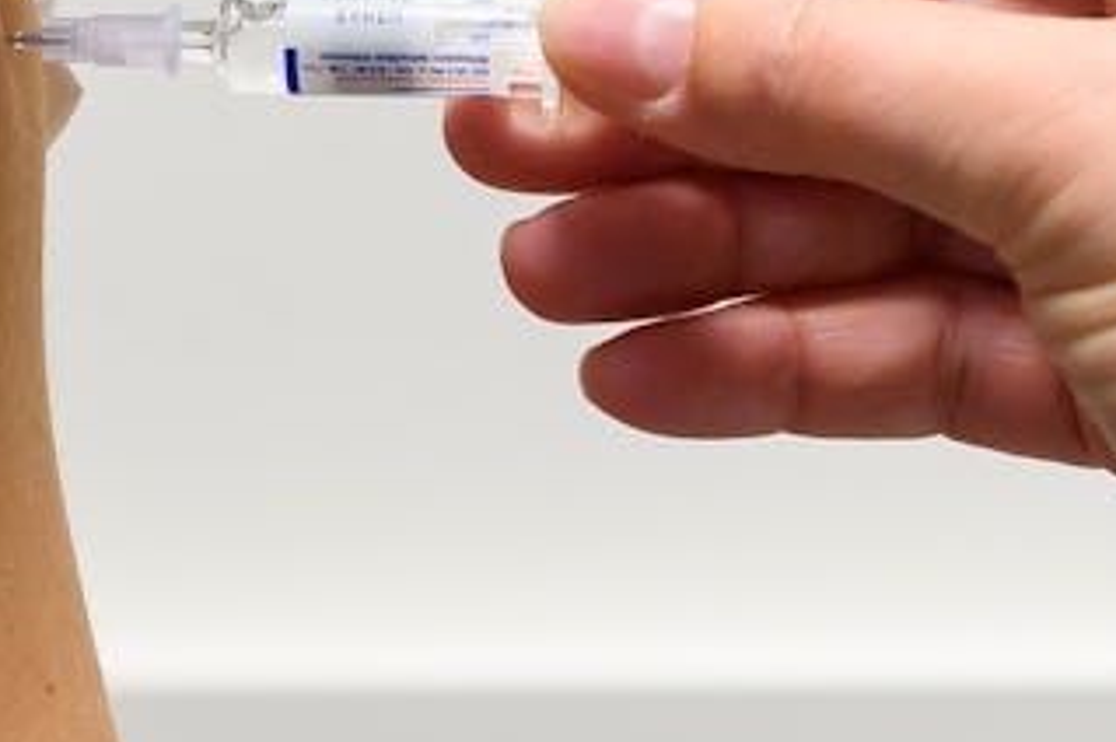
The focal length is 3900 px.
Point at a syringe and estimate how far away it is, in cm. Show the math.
Location: (327, 40)
Endpoints: (12, 40), (544, 54)
Apparent span = √((544 − 12)² + (54 − 40)²) = 532 px
Real span ≈ 4.8 cm
Distance from the camera = focal length × real span ÷ apparent span = 3900 × 4.8 ÷ 532 = 35.2 cm
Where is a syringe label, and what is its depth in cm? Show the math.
Location: (407, 40)
Endpoints: (285, 43), (533, 40)
Apparent span = √((533 − 285)² + (43 − 40)²) = 248 px
Real span ≈ 2.3 cm
Distance from the camera = focal length × real span ÷ apparent span = 3900 × 2.3 ÷ 248 = 36.2 cm
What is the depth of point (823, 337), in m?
0.375
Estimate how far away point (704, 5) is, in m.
0.327
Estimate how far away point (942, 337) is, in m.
0.375
